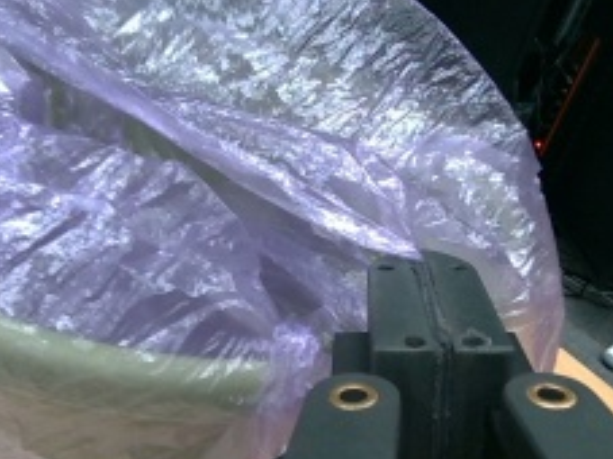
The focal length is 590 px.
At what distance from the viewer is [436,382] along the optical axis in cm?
8.0

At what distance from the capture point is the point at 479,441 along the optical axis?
0.080m

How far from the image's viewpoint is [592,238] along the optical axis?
1743mm

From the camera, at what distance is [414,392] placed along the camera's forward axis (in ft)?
0.262

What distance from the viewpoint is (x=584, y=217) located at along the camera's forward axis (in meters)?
1.795

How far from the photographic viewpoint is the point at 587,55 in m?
1.837

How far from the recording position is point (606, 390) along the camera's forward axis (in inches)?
17.67

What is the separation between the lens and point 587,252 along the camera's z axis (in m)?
1.766

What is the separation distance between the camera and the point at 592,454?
57 millimetres
